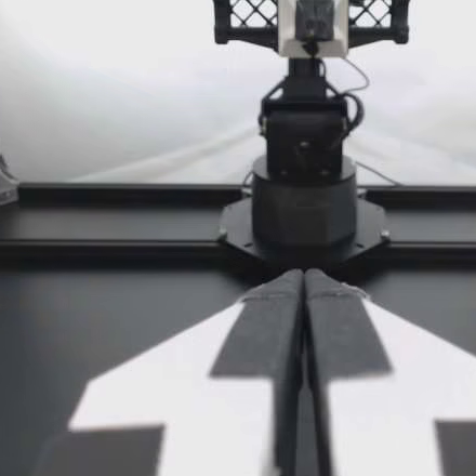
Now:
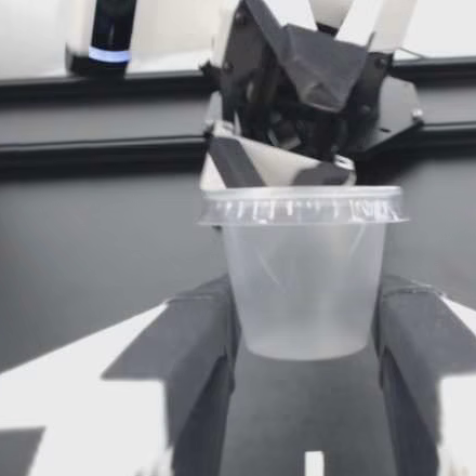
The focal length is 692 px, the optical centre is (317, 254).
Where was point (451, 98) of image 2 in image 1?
[414, 220]
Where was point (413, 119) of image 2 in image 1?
[382, 238]
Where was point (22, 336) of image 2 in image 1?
[81, 393]
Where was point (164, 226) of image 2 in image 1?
[187, 313]
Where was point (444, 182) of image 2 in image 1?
[404, 289]
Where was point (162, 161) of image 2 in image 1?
[183, 260]
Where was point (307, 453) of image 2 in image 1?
out of view
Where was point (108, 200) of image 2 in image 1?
[141, 290]
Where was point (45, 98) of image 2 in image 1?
[83, 201]
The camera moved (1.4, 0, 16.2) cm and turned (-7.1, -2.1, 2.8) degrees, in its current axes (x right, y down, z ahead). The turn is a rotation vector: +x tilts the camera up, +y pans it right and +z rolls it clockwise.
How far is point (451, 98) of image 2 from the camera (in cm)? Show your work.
Match in image 1: (414, 220)
Lens distortion: small
With the camera's turn undone = (414, 220) rotated by (7.1, 2.1, -2.8) degrees = (438, 127)
Parallax in y = 127 - 98 = 29 px
Pixels from centre = 127 - 254 = -127 px
Depth = (focal length * move down - pixels from centre * move ahead) / parallax = (692 * 0 - (-127) * 16.2) / 29 = (0 - (-2057.4)) / 29 = 2057.4 / 29 = 70.9 cm
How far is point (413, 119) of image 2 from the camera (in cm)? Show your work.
Match in image 1: (382, 238)
Lens distortion: small
With the camera's turn undone = (382, 238) rotated by (7.1, 2.1, -2.8) degrees = (406, 147)
Parallax in y = 147 - 119 = 28 px
Pixels from centre = 147 - 254 = -107 px
Depth = (focal length * move down - pixels from centre * move ahead) / parallax = (692 * 0 - (-107) * 16.2) / 28 = (0 - (-1733.4)) / 28 = 1733.4 / 28 = 61.9 cm
